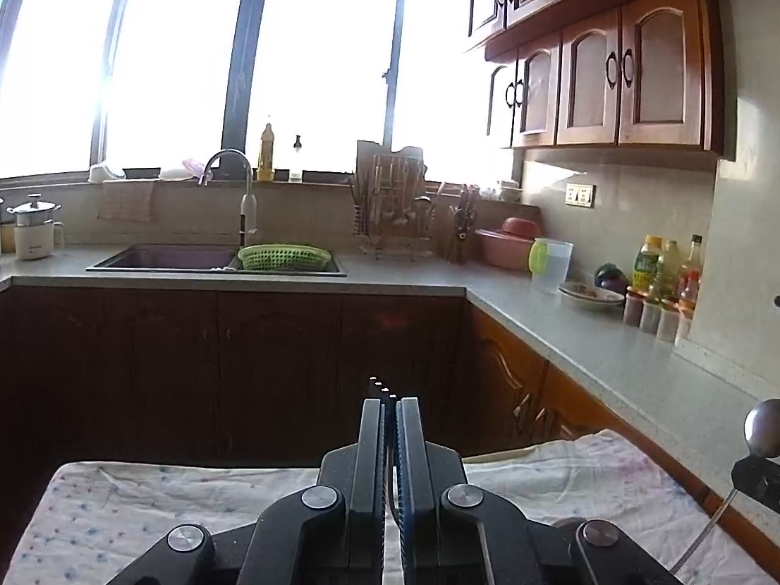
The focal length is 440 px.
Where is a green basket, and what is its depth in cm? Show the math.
Location: (260, 258)
Endpoints: (238, 258), (331, 257)
Apparent size = √((331 - 238)² + (258 - 257)²) = 93 px
Actual size ≈ 27.2 cm
Depth = focal length × actual size / apparent size = 440 × 27.2 / 93 = 128.7 cm
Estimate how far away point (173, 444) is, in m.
1.11
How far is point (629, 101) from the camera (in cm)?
95.5
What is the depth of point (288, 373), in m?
1.15
